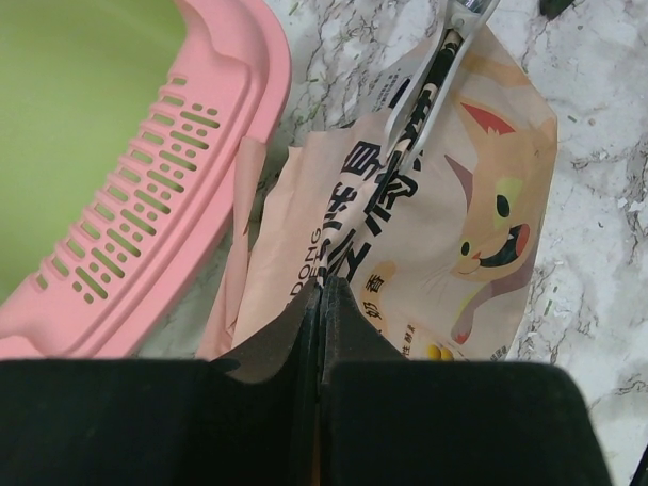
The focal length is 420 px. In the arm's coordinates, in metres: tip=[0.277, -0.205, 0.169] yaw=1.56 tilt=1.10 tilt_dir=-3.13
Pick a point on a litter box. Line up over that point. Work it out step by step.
Litter box: pixel (112, 219)
Spot straight below the gripper: (344, 310)
Gap right in the image ≈ -0.122 m
Gap up in the image ≈ 0.045 m
Image right, in the arm's axes = (cos(yaw), sin(yaw)) = (cos(1.56), sin(1.56)) = (0.011, 1.000)
Image up, in the arm's axes = (-sin(yaw), cos(yaw)) = (-1.000, 0.011)
Move = gap right × image right + gap up × image up = -0.122 × (0.011, 1.000) + 0.045 × (-1.000, 0.011) = (-0.046, -0.122) m
New position = tip + move = (0.277, -0.205) + (-0.046, -0.122) = (0.231, -0.327) m
Distance to move = √((-0.046)² + (-0.122)²) = 0.130 m
Already lined up (within 0.02 m)? 0.130 ≥ 0.02, so no
